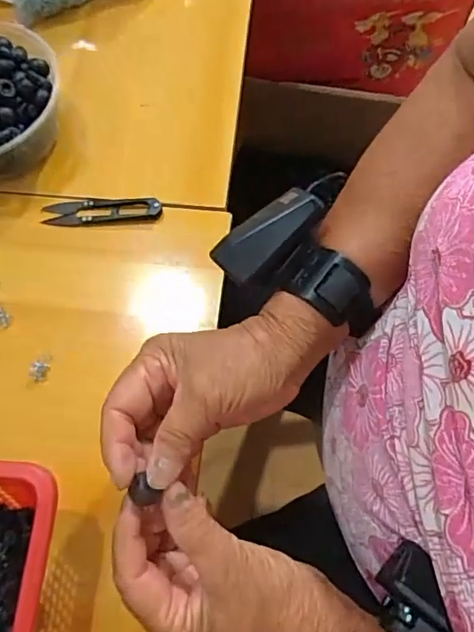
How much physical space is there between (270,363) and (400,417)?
0.08m

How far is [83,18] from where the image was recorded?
0.53 metres

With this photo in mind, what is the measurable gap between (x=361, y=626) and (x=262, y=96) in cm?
91.4

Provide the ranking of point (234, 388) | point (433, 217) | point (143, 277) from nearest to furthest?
1. point (433, 217)
2. point (234, 388)
3. point (143, 277)

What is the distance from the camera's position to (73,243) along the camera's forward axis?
1.421 ft

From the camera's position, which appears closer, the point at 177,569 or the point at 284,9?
the point at 177,569

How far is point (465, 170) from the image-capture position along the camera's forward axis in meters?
0.24

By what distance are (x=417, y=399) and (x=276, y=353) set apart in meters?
0.08

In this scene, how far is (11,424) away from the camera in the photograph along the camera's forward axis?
1.258 ft

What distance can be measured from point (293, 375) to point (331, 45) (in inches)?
27.83

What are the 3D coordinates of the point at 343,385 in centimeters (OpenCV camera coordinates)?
(7.3, 4.7, 34.4)

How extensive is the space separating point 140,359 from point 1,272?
0.658 feet

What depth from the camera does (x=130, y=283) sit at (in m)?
0.42

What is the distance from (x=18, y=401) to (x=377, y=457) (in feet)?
0.88

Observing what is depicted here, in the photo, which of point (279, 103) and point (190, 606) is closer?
point (190, 606)

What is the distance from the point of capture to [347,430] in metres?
0.33

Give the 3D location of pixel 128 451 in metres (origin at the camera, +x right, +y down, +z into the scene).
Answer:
(-0.059, 0.074, 0.276)

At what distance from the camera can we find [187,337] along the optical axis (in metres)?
0.30

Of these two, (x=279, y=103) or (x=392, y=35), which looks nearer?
(x=392, y=35)

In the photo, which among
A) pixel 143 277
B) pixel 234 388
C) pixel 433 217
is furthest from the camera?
pixel 143 277

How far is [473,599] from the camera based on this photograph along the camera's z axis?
21.1cm

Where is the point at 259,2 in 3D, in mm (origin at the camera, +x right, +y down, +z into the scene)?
(33, -450, 736)

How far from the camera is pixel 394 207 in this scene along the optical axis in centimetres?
29.9
